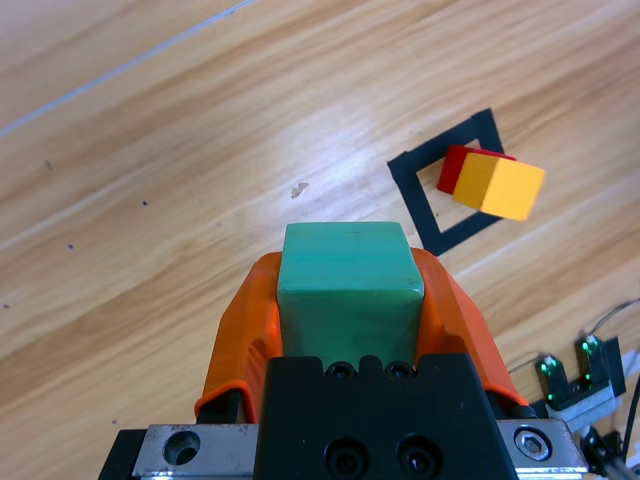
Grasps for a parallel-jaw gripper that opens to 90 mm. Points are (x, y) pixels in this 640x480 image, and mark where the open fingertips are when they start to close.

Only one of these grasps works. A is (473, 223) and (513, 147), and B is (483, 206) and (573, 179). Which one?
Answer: A

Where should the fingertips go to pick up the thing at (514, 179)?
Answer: [[445, 209], [534, 152]]

